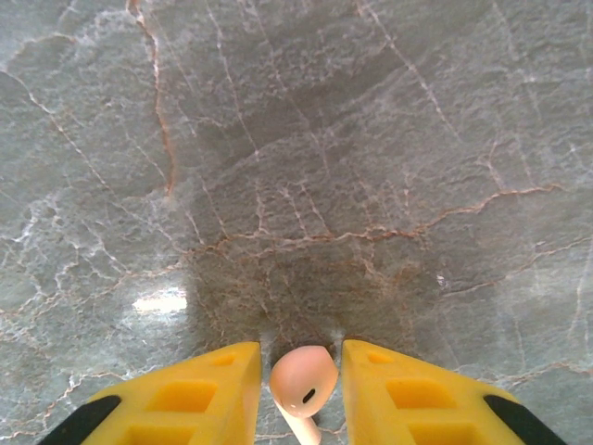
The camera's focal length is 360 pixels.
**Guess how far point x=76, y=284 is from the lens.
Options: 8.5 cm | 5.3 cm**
8.5 cm

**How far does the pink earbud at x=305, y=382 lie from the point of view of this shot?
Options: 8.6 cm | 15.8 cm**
8.6 cm

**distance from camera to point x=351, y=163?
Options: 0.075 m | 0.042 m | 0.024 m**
0.075 m

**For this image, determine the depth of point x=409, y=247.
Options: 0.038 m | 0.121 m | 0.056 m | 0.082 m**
0.082 m

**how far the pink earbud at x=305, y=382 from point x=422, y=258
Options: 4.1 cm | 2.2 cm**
4.1 cm

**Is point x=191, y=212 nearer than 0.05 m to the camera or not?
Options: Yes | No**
No

